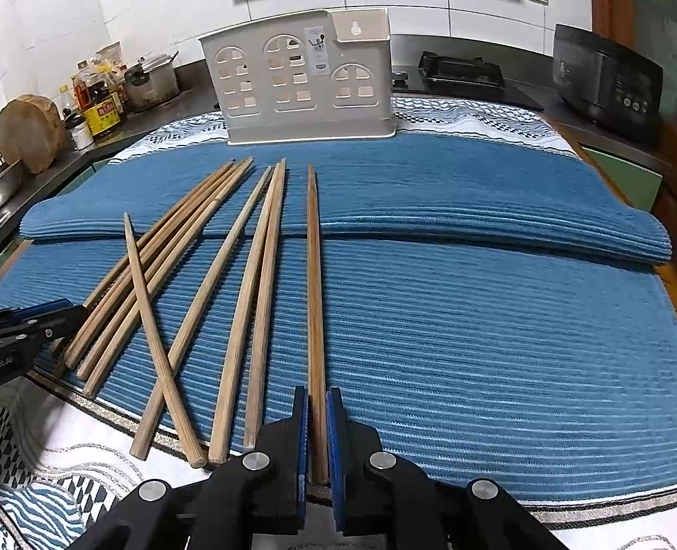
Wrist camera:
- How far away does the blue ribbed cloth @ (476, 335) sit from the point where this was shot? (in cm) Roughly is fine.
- 15 centimetres.
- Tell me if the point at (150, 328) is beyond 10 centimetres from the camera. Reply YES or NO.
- YES.
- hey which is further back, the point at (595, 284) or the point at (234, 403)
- The point at (595, 284).
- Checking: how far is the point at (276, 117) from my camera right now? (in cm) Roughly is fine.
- 32 centimetres.
